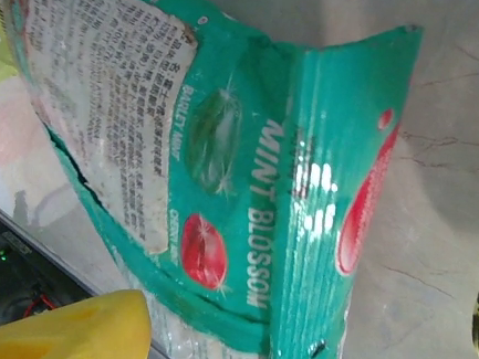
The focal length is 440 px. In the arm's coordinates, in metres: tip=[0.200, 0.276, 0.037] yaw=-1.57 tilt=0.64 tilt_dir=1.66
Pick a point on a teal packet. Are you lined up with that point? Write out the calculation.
Teal packet: pixel (224, 151)
Where the gripper would land if it went straight down: (310, 312)
Offset right in the picture ~ -0.007 m
Offset up in the picture ~ 0.044 m
Picture right, in the arm's axes = (cos(yaw), sin(yaw)) = (cos(-1.57), sin(-1.57)) = (0.001, -1.000)
Picture up, in the arm's axes = (-sin(yaw), cos(yaw)) = (1.000, 0.001)
Move = offset right * picture right + offset up * picture up = -0.007 * (0.001, -1.000) + 0.044 * (1.000, 0.001) = (0.044, 0.007) m
New position = tip + move = (0.200, 0.276) + (0.044, 0.007) = (0.244, 0.283) m
Length of the move = sqrt(0.044**2 + 0.007**2) = 0.045 m
Lined up (within 0.02 m)? 0.045 >= 0.02, so no
